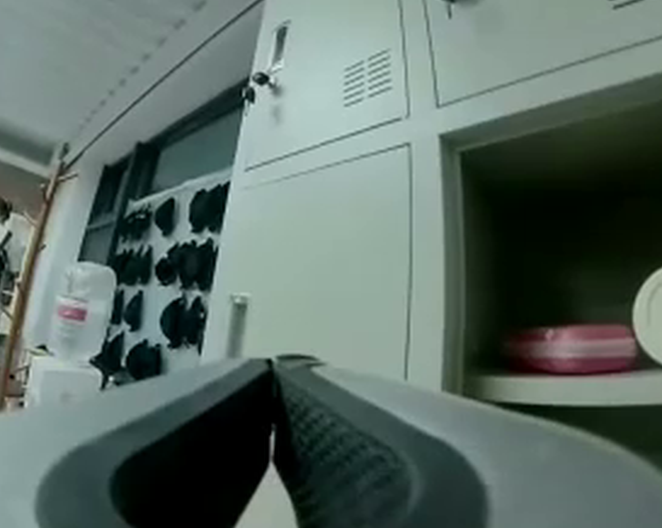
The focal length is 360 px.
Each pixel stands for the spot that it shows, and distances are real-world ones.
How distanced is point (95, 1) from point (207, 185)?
142.8 cm

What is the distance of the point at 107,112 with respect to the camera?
272.3cm

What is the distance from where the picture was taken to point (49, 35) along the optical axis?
182.9 centimetres

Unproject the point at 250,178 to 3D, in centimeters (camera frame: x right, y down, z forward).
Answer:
(-11.0, -11.8, 48.8)

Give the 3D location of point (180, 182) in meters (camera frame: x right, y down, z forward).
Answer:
(-1.088, -0.564, 2.453)

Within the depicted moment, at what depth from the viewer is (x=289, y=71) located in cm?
48.6

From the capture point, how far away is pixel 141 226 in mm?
2597

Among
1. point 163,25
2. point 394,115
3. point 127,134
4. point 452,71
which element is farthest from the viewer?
point 127,134

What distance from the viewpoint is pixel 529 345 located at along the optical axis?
0.355 meters

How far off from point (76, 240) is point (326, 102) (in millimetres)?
4016

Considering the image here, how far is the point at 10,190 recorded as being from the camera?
10.763ft

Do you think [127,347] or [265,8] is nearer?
[265,8]

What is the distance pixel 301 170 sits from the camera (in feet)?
1.407

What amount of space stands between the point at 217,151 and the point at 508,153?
2168mm

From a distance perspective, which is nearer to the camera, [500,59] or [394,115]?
[500,59]

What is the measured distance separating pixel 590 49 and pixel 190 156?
8.551 feet

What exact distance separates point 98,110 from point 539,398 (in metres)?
3.884

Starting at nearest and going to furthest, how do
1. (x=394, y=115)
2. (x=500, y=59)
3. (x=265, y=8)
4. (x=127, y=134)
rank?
(x=500, y=59) < (x=394, y=115) < (x=265, y=8) < (x=127, y=134)

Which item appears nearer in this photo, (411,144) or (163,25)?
(411,144)

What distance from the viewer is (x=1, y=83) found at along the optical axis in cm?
235.2

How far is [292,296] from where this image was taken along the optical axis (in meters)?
0.400

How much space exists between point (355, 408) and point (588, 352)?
0.320 metres

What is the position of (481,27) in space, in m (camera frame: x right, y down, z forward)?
(0.158, -0.224, 0.305)
